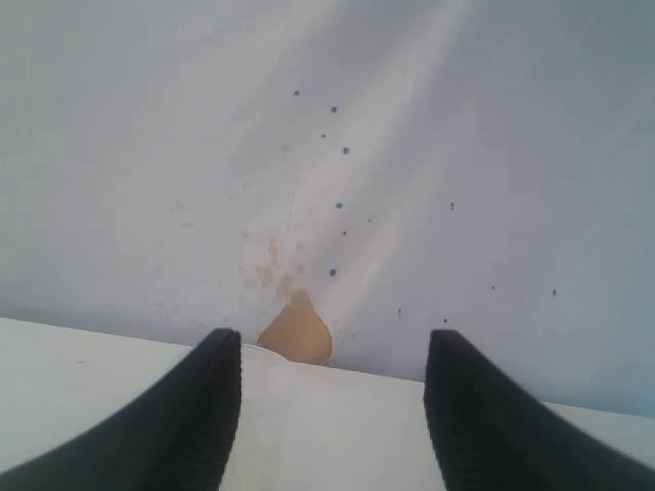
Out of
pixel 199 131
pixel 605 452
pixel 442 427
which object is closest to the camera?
pixel 605 452

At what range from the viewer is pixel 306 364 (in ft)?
2.332

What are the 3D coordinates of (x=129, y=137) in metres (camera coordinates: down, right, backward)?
(-0.111, -0.256, -0.660)

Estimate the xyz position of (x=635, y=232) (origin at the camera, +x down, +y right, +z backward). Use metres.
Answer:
(0.015, 0.459, -0.757)

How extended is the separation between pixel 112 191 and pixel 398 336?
1.477ft

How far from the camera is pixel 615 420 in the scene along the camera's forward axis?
2.350ft

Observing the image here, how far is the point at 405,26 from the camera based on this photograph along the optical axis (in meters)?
0.668

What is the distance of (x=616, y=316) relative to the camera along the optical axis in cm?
78.0

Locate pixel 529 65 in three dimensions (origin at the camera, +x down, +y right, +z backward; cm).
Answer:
(-21.4, 27.8, -69.3)

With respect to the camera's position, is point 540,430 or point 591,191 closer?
point 540,430

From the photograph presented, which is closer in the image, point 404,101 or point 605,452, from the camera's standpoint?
point 605,452

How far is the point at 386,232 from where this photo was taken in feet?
2.359

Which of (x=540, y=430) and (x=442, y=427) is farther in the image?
(x=442, y=427)

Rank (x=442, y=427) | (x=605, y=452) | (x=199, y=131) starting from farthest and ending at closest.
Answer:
(x=199, y=131) > (x=442, y=427) > (x=605, y=452)

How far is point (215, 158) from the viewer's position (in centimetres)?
67.6

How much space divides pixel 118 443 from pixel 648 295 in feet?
2.896

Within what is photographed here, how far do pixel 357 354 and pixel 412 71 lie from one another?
1.346ft

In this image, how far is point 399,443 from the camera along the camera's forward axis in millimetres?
565

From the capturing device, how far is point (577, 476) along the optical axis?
0.063m

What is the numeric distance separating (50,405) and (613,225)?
0.762 m

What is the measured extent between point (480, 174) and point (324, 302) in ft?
0.942

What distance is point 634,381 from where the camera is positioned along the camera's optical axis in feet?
2.638

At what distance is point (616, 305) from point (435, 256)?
29.8 centimetres
